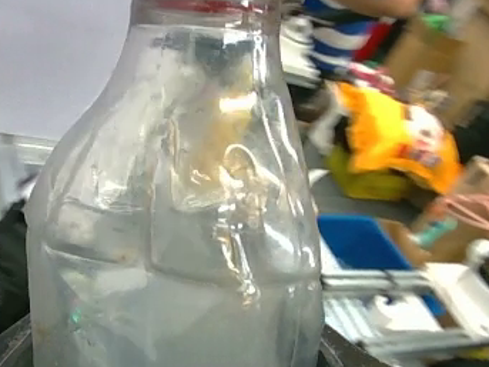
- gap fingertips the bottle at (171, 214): 68 millimeters
